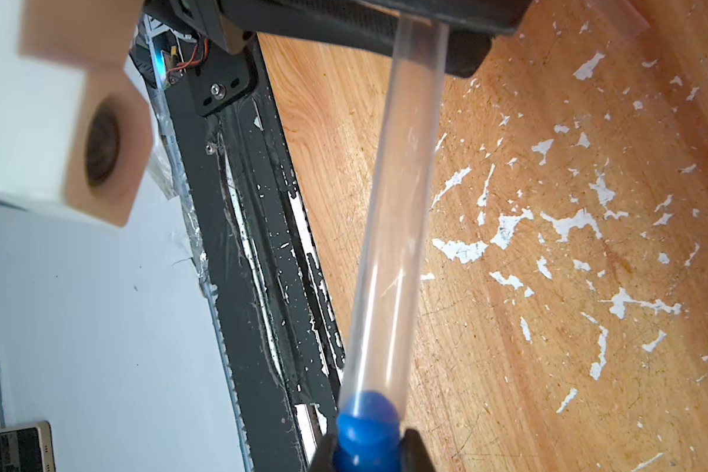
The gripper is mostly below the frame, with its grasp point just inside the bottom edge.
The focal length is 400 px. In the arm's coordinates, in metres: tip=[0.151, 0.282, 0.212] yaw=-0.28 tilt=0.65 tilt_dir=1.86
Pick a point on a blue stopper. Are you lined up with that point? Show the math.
Blue stopper: at (368, 457)
Going straight down, the gripper lands at: (373, 452)
Error right in the image ≈ 0.004 m
Error up in the image ≈ 0.006 m
Image right, in the arm's axes = (cos(yaw), sin(yaw)) = (cos(-0.28), sin(-0.28)) = (0.961, -0.276)
Image up, in the arm's axes = (-sin(yaw), cos(yaw)) = (0.276, 0.961)
Move = error right × image right + error up × image up = 0.004 × (0.961, -0.276) + 0.006 × (0.276, 0.961) = (0.005, 0.005) m
Target = tip + move = (0.151, 0.282) + (0.005, 0.005) = (0.156, 0.287) m
Length of the move = √(0.005² + 0.005²) = 0.007 m
Lined up (within 0.02 m)? 0.007 < 0.02, so yes
